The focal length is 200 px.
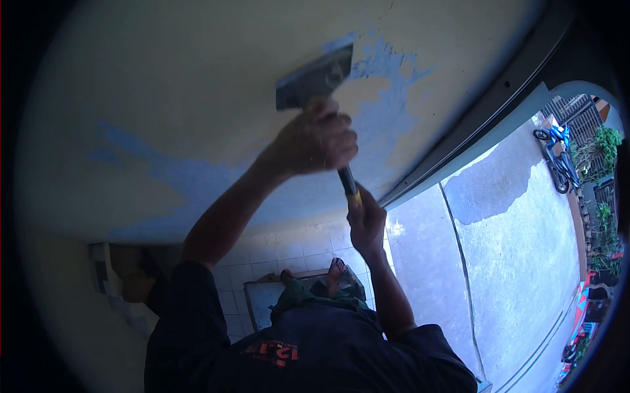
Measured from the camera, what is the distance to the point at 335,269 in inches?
52.66

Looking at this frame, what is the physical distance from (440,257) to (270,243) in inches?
83.32

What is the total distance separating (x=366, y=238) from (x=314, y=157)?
0.185m

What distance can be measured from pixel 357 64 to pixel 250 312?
1762mm

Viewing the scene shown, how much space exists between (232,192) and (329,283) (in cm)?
116.8

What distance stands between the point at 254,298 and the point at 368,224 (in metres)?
1.484

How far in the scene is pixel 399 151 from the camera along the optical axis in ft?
1.743

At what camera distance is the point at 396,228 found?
7.392ft

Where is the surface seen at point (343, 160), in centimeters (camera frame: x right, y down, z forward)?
(2.5, -3.7, 24.1)

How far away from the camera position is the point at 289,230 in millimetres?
2087

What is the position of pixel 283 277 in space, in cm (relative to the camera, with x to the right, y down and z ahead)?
(-29.1, 63.5, 137.5)

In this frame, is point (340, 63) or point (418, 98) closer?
point (340, 63)

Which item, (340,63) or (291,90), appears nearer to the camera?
(340,63)

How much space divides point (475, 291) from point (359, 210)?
11.225 feet

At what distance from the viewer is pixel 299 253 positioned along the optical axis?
2138 millimetres

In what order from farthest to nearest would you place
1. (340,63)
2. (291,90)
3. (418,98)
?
(418,98) > (291,90) > (340,63)

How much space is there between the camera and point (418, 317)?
6.775 feet

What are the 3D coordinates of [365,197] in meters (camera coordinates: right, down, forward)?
(0.069, 0.010, 0.323)

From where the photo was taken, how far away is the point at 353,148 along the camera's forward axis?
0.810ft

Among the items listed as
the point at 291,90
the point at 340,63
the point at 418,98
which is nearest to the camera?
the point at 340,63

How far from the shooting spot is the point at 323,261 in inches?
78.63

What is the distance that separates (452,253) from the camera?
220.2 cm
